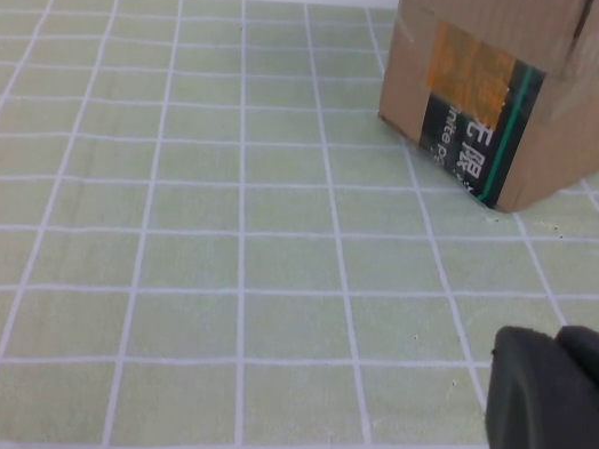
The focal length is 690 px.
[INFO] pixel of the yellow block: no yellow block in view
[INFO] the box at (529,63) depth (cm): 34.9
